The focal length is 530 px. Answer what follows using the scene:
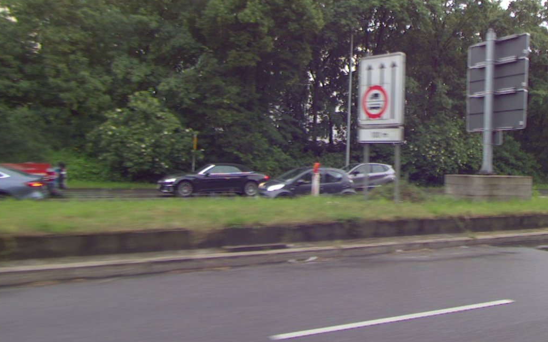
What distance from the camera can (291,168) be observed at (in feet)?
108

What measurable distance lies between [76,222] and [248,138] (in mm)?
21861

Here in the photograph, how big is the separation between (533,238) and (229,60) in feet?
68.8

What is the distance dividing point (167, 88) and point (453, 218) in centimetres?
2159

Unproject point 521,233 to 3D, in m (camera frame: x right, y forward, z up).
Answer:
(5.29, 10.62, -1.29)

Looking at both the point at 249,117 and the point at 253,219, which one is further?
the point at 249,117

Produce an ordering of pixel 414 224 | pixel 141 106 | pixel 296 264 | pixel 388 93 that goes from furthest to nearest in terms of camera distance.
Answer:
pixel 141 106 → pixel 388 93 → pixel 414 224 → pixel 296 264

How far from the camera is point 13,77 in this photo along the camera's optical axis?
31.4m

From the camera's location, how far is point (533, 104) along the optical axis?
123ft

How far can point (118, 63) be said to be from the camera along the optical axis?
98.0ft

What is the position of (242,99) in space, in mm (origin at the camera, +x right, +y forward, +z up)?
(-1662, 30360, 3901)

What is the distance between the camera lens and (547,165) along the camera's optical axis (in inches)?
1602

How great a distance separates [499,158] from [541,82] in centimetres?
637

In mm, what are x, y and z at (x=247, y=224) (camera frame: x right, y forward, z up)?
(-434, 9144, -871)

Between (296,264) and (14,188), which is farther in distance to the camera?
(14,188)

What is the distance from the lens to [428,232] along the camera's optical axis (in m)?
10.6

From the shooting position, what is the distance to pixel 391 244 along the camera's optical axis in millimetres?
9407

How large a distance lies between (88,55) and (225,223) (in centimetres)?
2900

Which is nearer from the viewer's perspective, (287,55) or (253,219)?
(253,219)

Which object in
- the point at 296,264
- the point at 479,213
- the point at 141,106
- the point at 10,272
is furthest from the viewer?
the point at 141,106

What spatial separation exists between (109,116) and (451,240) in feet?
73.1

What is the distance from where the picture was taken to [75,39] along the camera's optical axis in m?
29.7

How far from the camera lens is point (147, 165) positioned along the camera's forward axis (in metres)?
27.8
